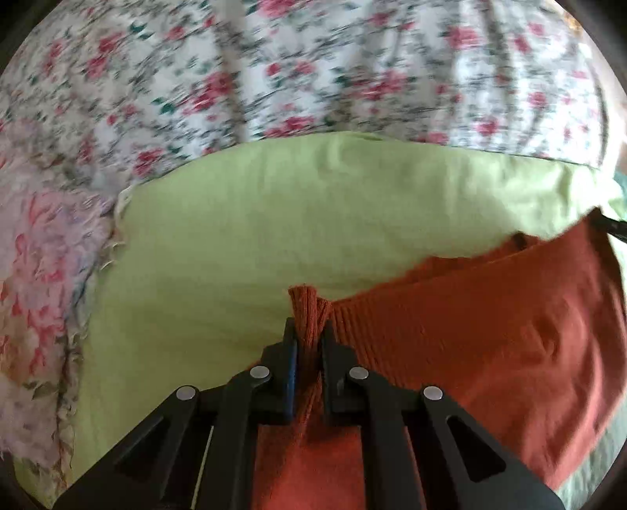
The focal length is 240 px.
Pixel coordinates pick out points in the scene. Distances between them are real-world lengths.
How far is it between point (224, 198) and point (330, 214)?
0.105 meters

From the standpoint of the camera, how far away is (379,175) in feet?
0.791

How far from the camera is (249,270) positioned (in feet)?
0.643

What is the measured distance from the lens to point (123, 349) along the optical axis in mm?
162

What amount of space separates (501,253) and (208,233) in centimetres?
29.9

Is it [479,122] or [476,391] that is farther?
[479,122]

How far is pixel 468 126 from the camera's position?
24.1 cm

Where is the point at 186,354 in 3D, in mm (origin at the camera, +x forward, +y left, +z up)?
(169, 102, -76)

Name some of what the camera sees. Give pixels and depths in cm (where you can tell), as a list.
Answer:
- small rust-red knit sweater (489,345): 13.2 cm
- light green cloth (274,219): 21.2 cm
- floral bedspread (313,70): 18.3 cm
- pink fuzzy blanket (42,274)

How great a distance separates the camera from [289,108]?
22.1 cm

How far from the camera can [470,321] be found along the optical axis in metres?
0.144

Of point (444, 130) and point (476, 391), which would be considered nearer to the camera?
point (476, 391)

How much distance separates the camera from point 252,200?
220 millimetres

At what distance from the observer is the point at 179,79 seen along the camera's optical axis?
168 mm

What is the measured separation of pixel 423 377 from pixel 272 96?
0.280m

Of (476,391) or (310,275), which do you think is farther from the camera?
(310,275)

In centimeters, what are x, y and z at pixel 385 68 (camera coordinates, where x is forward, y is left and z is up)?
(18.5, -7.8, 20.1)

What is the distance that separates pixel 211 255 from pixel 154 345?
9.8cm
